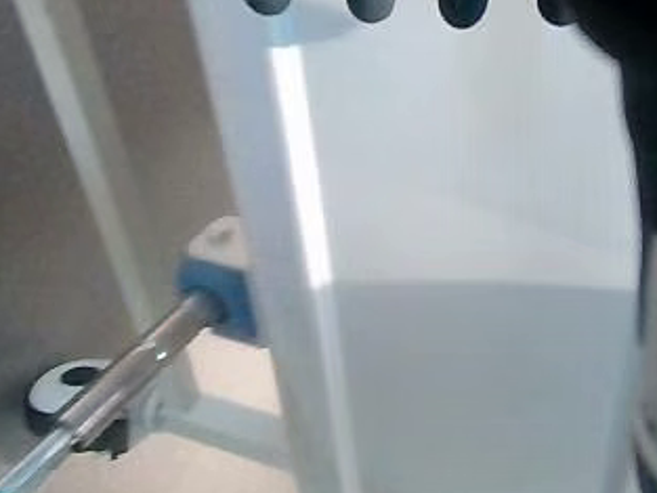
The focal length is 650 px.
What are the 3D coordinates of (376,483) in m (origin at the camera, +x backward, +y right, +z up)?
(-0.292, 0.022, -0.105)

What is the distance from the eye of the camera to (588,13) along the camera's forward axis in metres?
0.061

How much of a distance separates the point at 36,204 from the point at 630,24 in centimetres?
67.7

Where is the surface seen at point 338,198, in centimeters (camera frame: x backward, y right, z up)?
(-22.0, 0.4, 1.6)

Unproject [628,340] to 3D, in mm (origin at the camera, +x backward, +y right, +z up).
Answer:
(-190, 92, -29)

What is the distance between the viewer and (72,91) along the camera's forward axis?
0.519 metres

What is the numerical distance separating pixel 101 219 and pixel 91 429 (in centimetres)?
32.5

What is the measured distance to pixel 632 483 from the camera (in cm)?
21.5

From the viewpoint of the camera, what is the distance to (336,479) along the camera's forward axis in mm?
303

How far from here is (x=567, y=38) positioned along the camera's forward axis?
0.515 ft

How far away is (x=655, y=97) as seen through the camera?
5.7 centimetres

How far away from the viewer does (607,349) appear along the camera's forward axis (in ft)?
0.640

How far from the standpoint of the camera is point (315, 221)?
0.228 metres

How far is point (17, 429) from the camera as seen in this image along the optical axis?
2.347 feet
